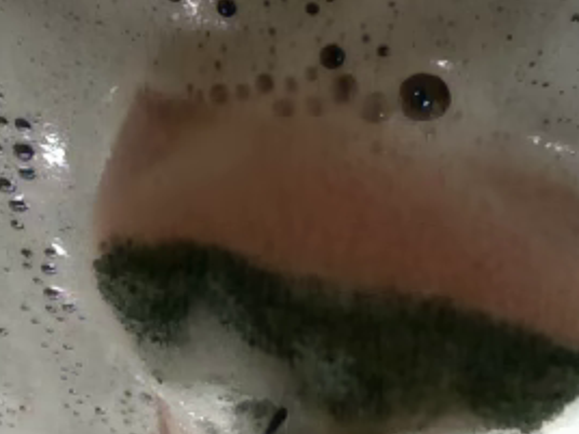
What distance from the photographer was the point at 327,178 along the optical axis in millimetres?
78

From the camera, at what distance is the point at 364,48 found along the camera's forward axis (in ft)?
0.235

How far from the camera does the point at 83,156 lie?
0.086m

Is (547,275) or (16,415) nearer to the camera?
(547,275)

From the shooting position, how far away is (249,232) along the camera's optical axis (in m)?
0.079

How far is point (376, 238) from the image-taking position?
0.078 metres

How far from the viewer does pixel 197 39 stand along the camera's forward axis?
0.074 meters

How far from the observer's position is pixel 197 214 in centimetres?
8.0

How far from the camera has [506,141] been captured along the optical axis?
76 millimetres

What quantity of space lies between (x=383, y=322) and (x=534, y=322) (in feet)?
0.057

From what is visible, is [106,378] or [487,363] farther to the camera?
[106,378]

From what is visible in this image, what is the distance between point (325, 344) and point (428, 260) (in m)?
0.016

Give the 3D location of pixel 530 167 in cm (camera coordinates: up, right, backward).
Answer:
(0.6, 2.7, -7.7)

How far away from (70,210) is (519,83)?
0.057 metres

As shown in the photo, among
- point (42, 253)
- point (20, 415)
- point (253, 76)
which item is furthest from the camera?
point (20, 415)

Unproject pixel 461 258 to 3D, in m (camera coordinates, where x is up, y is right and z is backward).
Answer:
(-0.005, 0.019, -0.078)

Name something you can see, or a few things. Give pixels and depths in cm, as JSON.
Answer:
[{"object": "sponge", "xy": [361, 247], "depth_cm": 7.9}]
